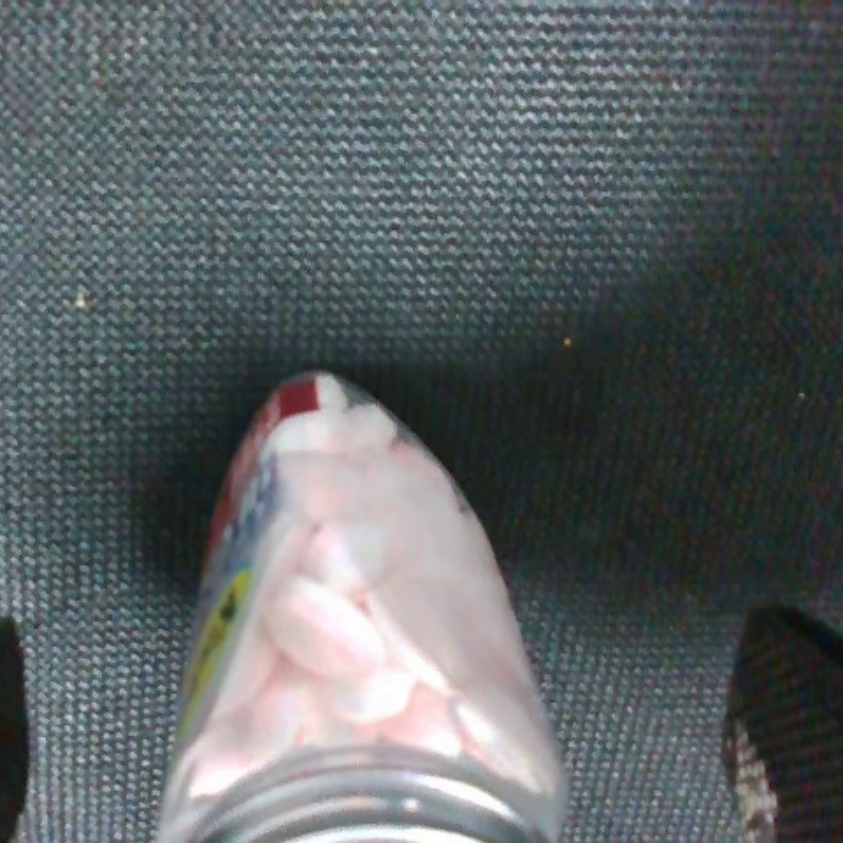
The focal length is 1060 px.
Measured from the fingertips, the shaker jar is three centimetres away.
